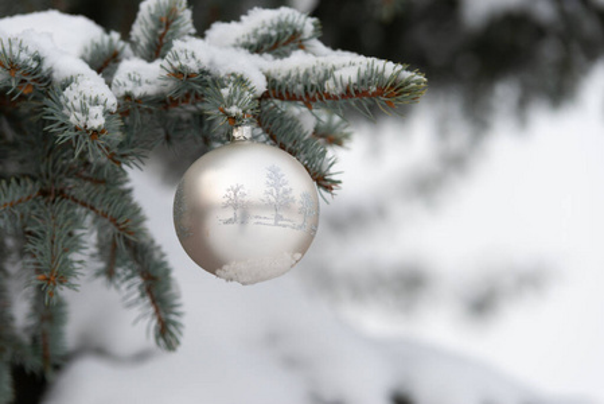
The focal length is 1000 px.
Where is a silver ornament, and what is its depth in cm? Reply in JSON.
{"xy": [246, 210], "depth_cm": 53.0}
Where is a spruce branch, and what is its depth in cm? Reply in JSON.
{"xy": [297, 144], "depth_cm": 59.3}
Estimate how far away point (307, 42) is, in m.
0.633
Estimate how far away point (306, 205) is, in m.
0.542
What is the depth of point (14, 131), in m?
0.645
